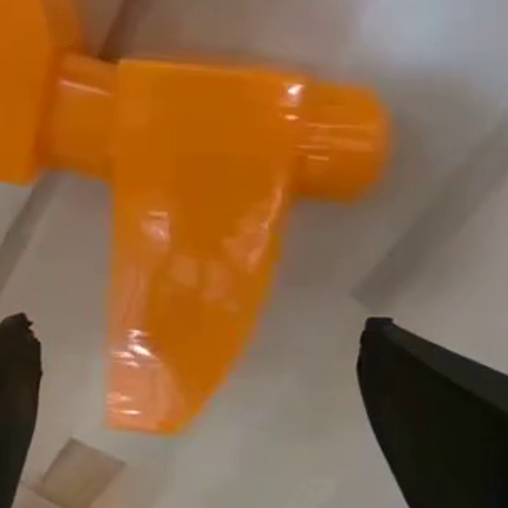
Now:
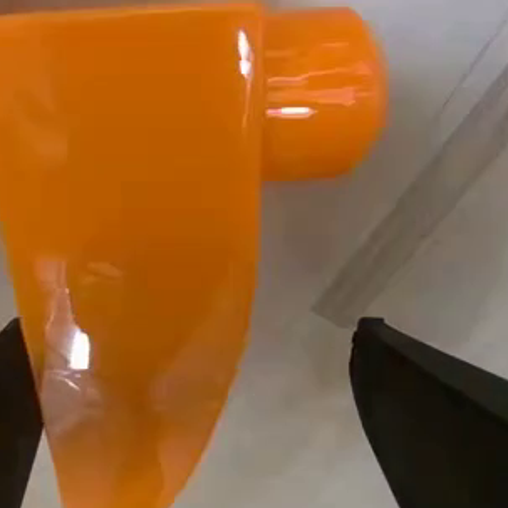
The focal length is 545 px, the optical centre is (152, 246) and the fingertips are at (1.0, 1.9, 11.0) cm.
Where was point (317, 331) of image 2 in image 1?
[353, 313]
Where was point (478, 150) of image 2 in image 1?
[491, 170]
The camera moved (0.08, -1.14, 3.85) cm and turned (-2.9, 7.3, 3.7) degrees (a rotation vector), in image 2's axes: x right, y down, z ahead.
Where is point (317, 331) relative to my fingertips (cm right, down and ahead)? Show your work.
Match in image 1: (353, 313)
Lens distortion: small
Without the rotation = (353, 313) rotated by (2.9, -7.3, -3.7) degrees = (279, 273)
Shift in y = 273 − 331 = -58 px
Pixels from centre = 273 − 246 = 27 px
Depth = (focal length × move down − pixels from centre × move ahead) ÷ shift = (545 × (-1.14) − 27 × 3.85) ÷ (-58) = (-621.3 − 103.95) ÷ (-58) = -725.25 ÷ (-58) = 12.5 cm
Right of the camera = (x − centre x) × depth ÷ focal length = (317 − 152) × 12.5 ÷ 545 = 3.8 cm
Down from the camera = (y − centre y) × depth ÷ focal length = (331 − 246) × 12.5 ÷ 545 = 1.9 cm
Offset = (right, down, depth) − fingertips = (3.8, 1.9, 12.5) − (1.0, 1.9, 11.0) = (2.8, 0.0, 1.5) cm
Between the fingers? maybe
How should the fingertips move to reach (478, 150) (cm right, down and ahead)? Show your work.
Match in image 1: (491, 170)
Lens distortion: small
Without the rotation = (491, 170) rotated by (2.9, -7.3, -3.7) degrees = (398, 129)
Shift in x = 398 − 478 = -80 px
Pixels from centre = 398 − 152 = 246 px
Depth = (focal length × move right − pixels from centre × move ahead) ÷ shift = (545 × 0.08 − 246 × 3.85) ÷ (-80) = (43.6 − 947.1) ÷ (-80) = -903.5 ÷ (-80) = 11.3 cm
Right of the camera = (x − centre x) × depth ÷ focal length = (478 − 152) × 11.3 ÷ 545 = 6.8 cm
Down from the camera = (y − centre y) × depth ÷ focal length = (150 − 246) × 11.3 ÷ 545 = -2.0 cm
Offset = (right, down, depth) − fingertips = (6.8, -2.0, 11.3) − (1.0, 1.9, 11.0) = (5.8, -3.9, 0.3) cm
Between the fingers? no
